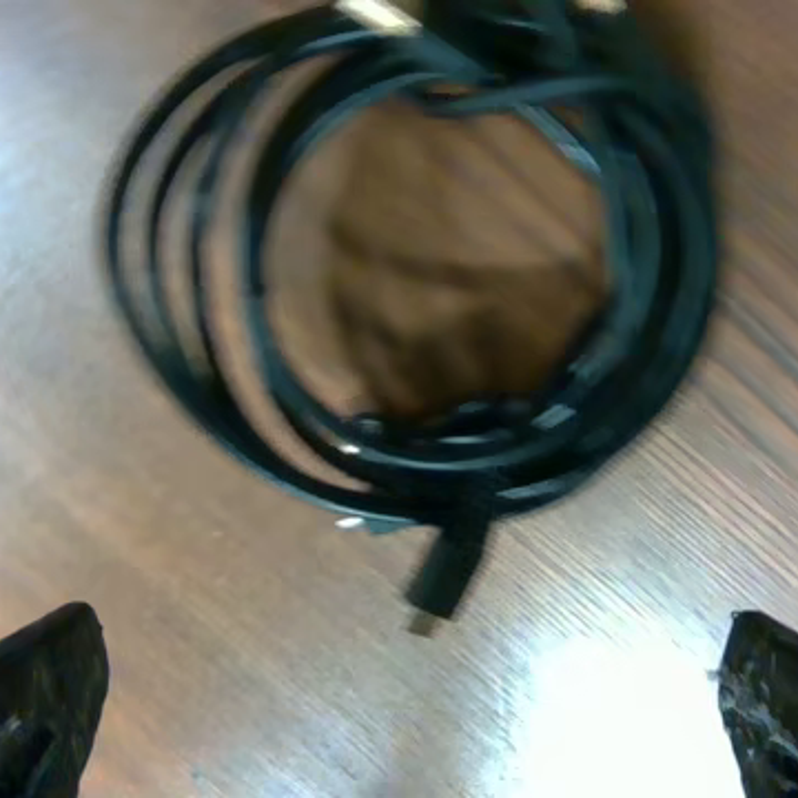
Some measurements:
fingertip approach offset of the small plug at (442, 581): 68 mm
L/R offset from the fingertips to the small plug at (442, 581): right 6 mm
axial distance tip to the coil at (446, 444): 88 mm
lateral gap from the fingertips to the coil at (446, 444): right 7 mm
